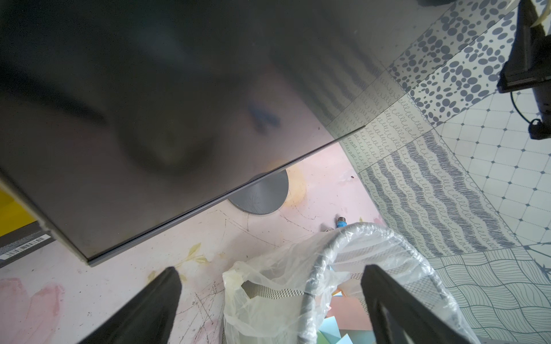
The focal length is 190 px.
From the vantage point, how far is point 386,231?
8.95 inches

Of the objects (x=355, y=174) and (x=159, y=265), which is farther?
(x=355, y=174)

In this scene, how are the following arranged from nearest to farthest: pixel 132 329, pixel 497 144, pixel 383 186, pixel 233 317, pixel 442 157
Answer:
pixel 132 329 < pixel 233 317 < pixel 497 144 < pixel 442 157 < pixel 383 186

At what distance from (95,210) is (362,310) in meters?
0.346

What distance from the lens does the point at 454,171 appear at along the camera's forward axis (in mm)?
586

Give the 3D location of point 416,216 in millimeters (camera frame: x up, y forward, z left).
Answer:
(-162, 689, -516)

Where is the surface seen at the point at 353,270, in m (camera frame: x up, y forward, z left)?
(-0.144, 0.289, -0.121)

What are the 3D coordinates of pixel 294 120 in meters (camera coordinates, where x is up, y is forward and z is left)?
(0.036, 0.159, -0.019)

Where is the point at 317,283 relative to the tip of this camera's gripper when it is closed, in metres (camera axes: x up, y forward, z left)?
(-0.036, 0.059, -0.037)

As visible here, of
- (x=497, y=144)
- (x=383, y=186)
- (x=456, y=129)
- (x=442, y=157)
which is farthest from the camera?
(x=383, y=186)

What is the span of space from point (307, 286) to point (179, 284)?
9.9 cm

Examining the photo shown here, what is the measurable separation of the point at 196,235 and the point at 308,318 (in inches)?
11.57

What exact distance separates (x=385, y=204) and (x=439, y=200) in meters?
0.175

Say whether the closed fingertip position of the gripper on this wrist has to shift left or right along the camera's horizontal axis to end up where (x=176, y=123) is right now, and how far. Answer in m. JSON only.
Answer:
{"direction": "left", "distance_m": 0.037}

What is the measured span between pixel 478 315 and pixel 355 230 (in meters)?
0.783

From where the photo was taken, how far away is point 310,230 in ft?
1.664

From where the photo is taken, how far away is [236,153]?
0.474 feet

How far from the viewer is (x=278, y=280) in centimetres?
18.0

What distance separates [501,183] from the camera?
517mm

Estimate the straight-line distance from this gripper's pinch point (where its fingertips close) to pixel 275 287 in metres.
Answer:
0.100

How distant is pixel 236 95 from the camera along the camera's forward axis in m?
0.083

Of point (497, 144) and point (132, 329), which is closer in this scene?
point (132, 329)

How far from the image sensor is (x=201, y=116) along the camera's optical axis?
0.081m

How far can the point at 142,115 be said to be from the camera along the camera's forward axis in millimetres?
63

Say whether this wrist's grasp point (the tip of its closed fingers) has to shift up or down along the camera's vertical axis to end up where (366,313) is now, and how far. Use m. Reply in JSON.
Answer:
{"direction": "down", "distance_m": 0.153}

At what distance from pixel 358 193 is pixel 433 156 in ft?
0.827

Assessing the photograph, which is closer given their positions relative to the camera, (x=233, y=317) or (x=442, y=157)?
(x=233, y=317)
